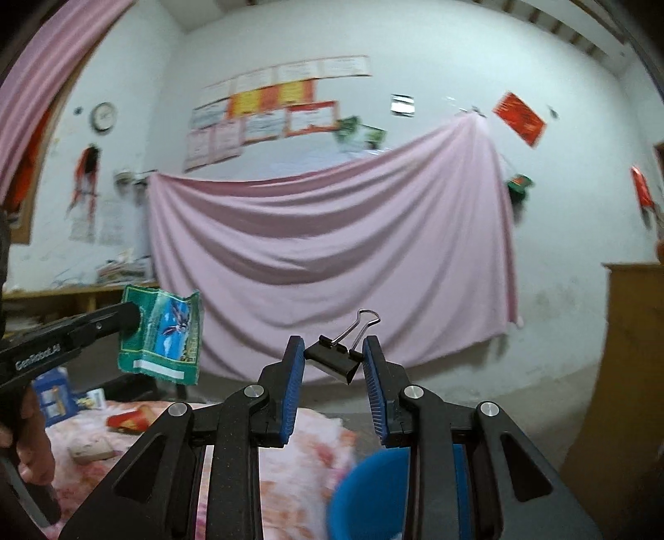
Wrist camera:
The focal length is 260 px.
Query: How far off is point [271, 453] from point [391, 214], in millimetres? No need to be exact. Answer in a sentence.
Result: That's roughly 995 millimetres.
Query: Give a pixel on a black binder clip, and its distance along the optical axis in millimetres. Write "not visible" for anything that's not in the picture.
Result: [334, 361], 107 millimetres
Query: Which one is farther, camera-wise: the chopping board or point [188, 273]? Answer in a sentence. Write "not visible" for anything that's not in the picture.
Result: not visible
Query: Does point [284, 131] or point [378, 463] sit farther from the camera? Answer in a sentence.
Result: I think point [284, 131].
Query: Give a pixel on a blue bin, and its distance along the optical axis in millimetres. Write "not visible" for anything that's not in the picture.
Result: [369, 494], 257 millimetres
